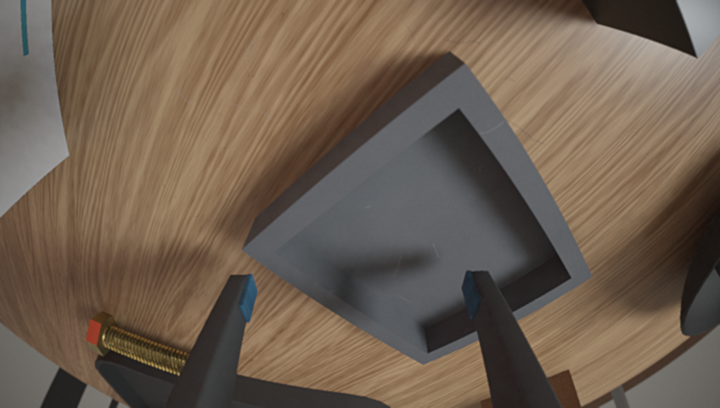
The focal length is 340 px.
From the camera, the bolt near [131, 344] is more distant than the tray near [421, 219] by 4.9 cm.
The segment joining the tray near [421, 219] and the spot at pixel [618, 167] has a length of 8.0 cm.
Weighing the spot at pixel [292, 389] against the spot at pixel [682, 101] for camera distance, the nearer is the spot at pixel [682, 101].
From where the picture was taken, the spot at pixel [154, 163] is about 10.6 cm away.
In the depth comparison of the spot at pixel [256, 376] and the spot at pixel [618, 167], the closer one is the spot at pixel [618, 167].
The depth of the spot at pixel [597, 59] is 8.0 cm.
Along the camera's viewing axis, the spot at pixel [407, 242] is 11.9 cm out.
